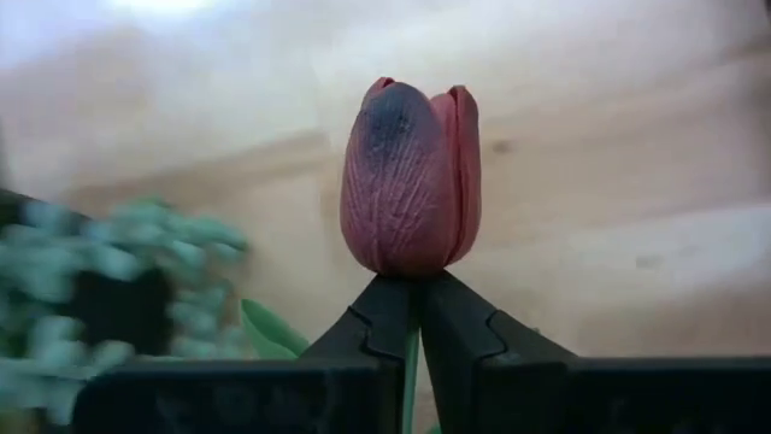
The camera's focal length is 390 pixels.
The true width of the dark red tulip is 0.034 m.
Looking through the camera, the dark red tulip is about 0.089 m away.
